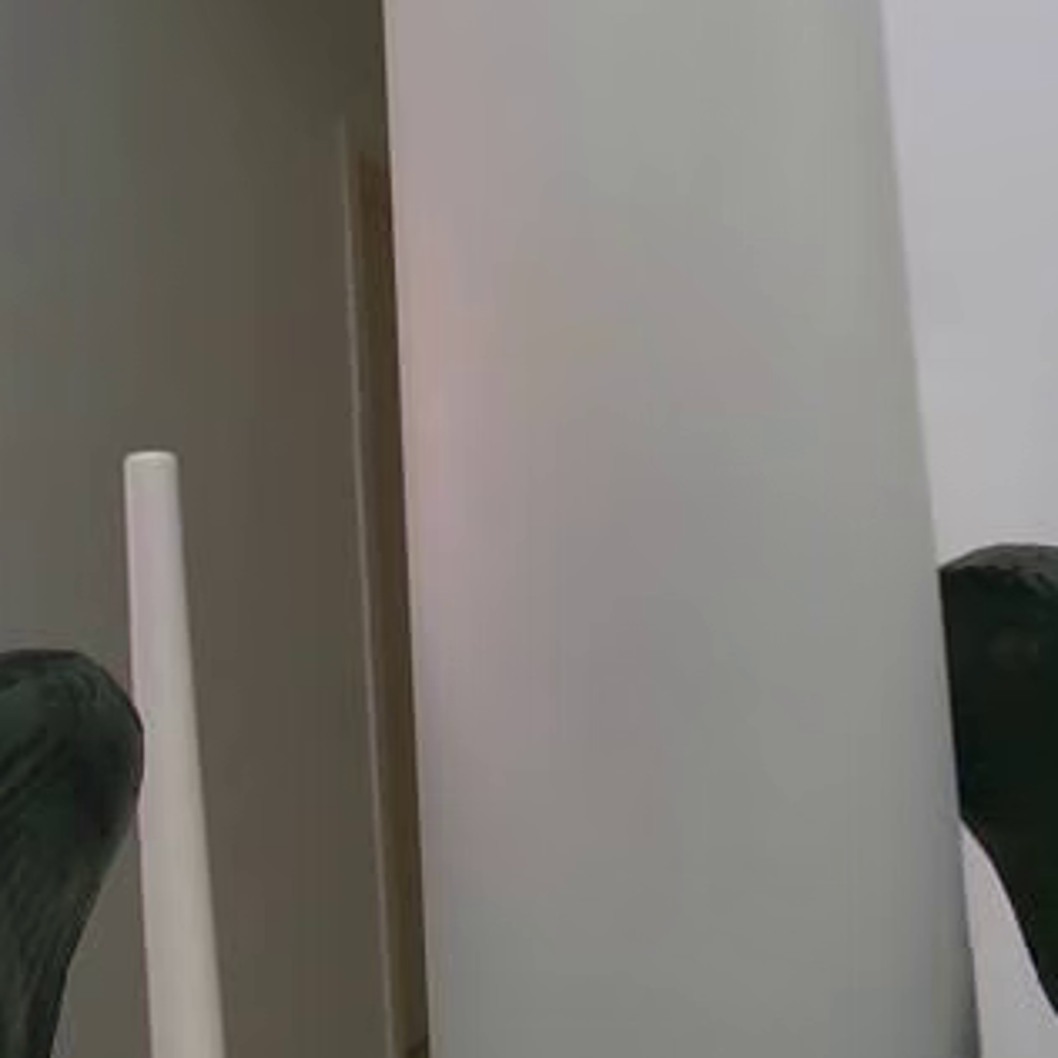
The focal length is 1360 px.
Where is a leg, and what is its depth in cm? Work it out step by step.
Position in the image: (667, 611)
Edge pixels: (414, 574), (932, 549)
Span in the image = sqrt((932 - 414)**2 + (574 - 549)**2) = 519 px
Actual span ~ 3.4 cm
Depth = focal length * actual span / span in the image = 1360 * 3.4 / 519 = 8.9 cm
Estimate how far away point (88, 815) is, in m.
0.089
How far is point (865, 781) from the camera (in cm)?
8.2
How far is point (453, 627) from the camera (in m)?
0.087
